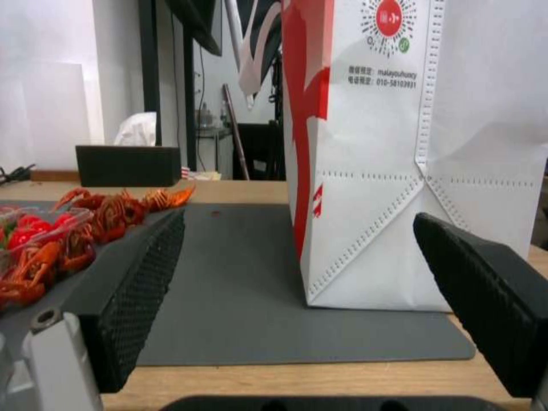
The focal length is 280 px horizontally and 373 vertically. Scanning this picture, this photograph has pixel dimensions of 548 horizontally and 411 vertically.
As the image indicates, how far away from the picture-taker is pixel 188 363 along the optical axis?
7.86 inches

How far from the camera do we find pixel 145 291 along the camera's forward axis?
0.089m

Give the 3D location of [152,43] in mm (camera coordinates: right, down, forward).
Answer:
(-394, -389, 884)

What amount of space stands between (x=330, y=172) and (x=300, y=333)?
104 mm

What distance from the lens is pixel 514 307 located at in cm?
7.5

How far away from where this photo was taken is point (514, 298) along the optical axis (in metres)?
0.075

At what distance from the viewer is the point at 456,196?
0.787 ft

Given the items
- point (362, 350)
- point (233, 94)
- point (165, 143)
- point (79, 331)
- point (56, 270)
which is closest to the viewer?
point (79, 331)

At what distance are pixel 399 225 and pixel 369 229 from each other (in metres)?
0.027

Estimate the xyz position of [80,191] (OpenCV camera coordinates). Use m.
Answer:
(-0.335, -0.018, 0.473)

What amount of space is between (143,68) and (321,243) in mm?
879

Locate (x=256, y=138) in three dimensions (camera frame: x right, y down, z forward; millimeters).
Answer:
(-199, -504, 2808)

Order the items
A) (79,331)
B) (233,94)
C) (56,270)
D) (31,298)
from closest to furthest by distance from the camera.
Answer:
1. (79,331)
2. (31,298)
3. (56,270)
4. (233,94)

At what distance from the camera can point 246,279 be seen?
307 millimetres

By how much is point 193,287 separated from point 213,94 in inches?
107.33

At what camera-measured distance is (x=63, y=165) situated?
2.505 feet

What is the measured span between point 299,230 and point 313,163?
6.7 centimetres

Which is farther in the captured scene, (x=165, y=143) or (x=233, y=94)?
(x=233, y=94)

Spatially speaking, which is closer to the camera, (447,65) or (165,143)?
(447,65)

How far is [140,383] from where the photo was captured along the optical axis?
0.186 metres

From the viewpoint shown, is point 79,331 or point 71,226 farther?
point 71,226

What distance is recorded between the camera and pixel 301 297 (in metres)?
0.277

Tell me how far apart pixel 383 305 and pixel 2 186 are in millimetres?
865
